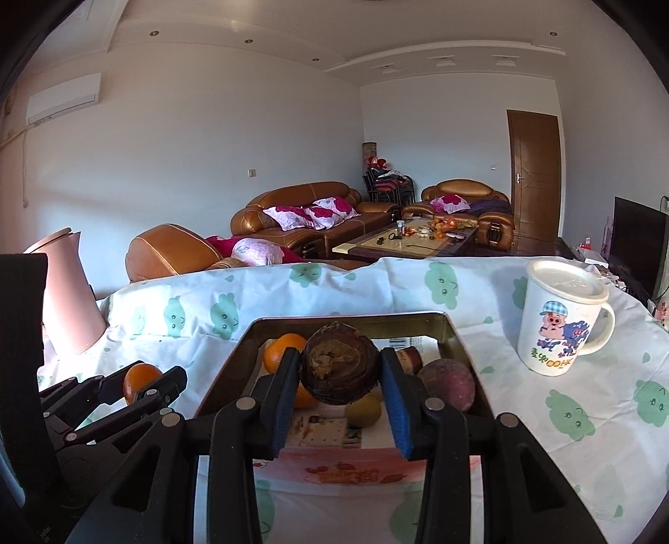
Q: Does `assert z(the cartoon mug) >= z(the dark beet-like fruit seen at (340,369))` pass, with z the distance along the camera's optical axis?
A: Yes
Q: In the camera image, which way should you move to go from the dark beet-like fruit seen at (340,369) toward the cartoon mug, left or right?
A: Right
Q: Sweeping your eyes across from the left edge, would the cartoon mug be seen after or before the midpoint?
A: After
